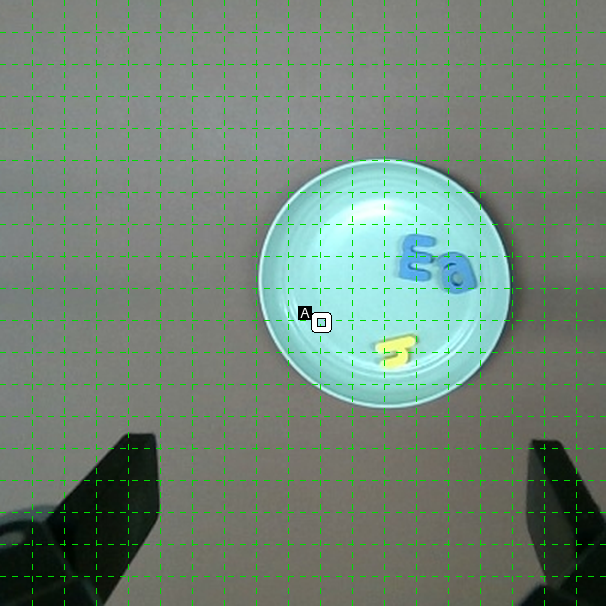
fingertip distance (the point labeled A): 36.8 cm.
